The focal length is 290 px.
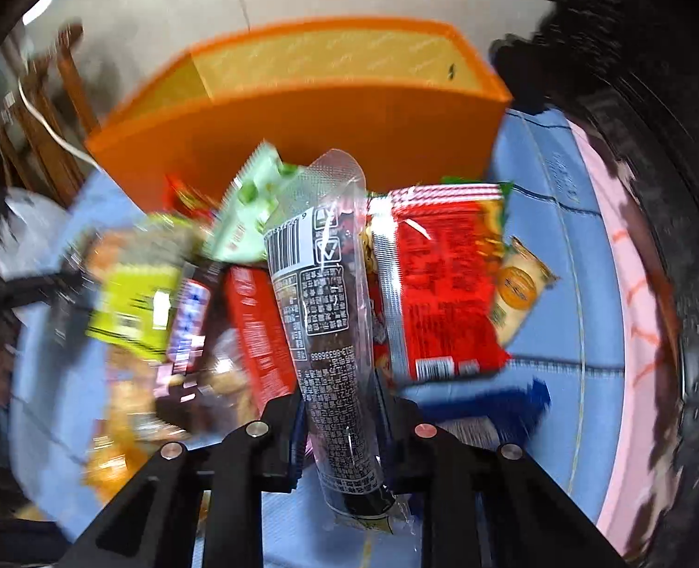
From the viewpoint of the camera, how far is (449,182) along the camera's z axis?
0.186 meters

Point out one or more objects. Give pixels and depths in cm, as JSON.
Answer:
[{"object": "green-and-white pouch", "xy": [253, 210], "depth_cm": 18.1}, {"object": "orange box", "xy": [323, 121], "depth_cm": 15.4}, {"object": "red packet", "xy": [444, 284], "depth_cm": 13.4}, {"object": "small round-labelled packet", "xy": [520, 289], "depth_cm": 17.5}, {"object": "yellow-green pack", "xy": [137, 303], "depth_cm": 14.4}]

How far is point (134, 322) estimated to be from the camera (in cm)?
14.0

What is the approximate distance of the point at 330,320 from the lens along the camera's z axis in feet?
0.292

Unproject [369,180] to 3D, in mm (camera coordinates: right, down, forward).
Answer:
(15, -76, 200)

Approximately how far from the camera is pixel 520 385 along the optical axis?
16.9 centimetres

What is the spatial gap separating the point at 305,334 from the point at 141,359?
0.464 feet

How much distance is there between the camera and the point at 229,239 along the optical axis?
6.64 inches

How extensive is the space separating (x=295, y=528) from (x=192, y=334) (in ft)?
0.478

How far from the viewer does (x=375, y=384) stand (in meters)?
0.101

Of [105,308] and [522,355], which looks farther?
[522,355]

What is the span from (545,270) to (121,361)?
0.318m

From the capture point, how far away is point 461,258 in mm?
133

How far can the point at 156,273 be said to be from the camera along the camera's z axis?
0.498 ft

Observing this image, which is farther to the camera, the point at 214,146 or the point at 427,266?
the point at 214,146

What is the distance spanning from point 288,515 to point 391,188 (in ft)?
0.807

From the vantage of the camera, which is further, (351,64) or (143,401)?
(351,64)

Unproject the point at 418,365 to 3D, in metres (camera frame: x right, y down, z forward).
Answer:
(0.037, 0.043, 0.145)
